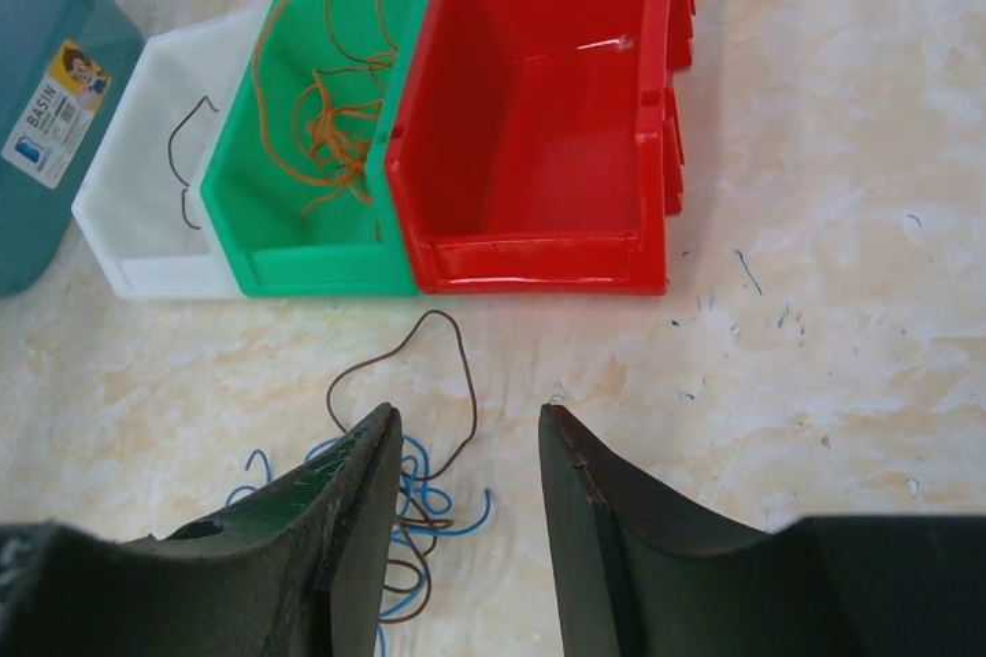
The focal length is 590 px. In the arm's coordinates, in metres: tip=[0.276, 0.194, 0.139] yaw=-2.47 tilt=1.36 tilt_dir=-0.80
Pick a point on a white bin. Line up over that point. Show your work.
White bin: pixel (159, 259)
Going straight down, the gripper lands at: (600, 502)
Gap right in the picture ≈ -0.257 m
Gap up in the picture ≈ 0.159 m
Picture right, in the arm's axes = (cos(yaw), sin(yaw)) = (cos(-2.47), sin(-2.47)) = (-0.783, -0.622)
Picture up, in the arm's axes = (-sin(yaw), cos(yaw)) = (0.622, -0.783)
Move = gap right × picture right + gap up × picture up = -0.257 × (-0.783, -0.622) + 0.159 × (0.622, -0.783) = (0.300, 0.035) m
Goal = tip + move = (0.276, 0.194) + (0.300, 0.035) = (0.576, 0.229) m
Length of the move = √(0.300² + 0.035²) = 0.302 m
Already lined up (within 0.02 m)? 0.302 ≥ 0.02, so no
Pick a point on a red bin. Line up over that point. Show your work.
Red bin: pixel (533, 160)
Going straight down, the gripper lands at: (600, 502)
Gap right in the picture ≈ -0.019 m
Gap up in the picture ≈ 0.186 m
Picture right, in the arm's axes = (cos(yaw), sin(yaw)) = (cos(-2.47), sin(-2.47)) = (-0.783, -0.622)
Picture up, in the arm's axes = (-sin(yaw), cos(yaw)) = (0.622, -0.783)
Move = gap right × picture right + gap up × picture up = -0.019 × (-0.783, -0.622) + 0.186 × (0.622, -0.783) = (0.131, -0.134) m
Goal = tip + move = (0.276, 0.194) + (0.131, -0.134) = (0.407, 0.060) m
Length of the move = √(0.131² + (-0.134)²) = 0.187 m
Already lined up (within 0.02 m)? 0.187 ≥ 0.02, so no
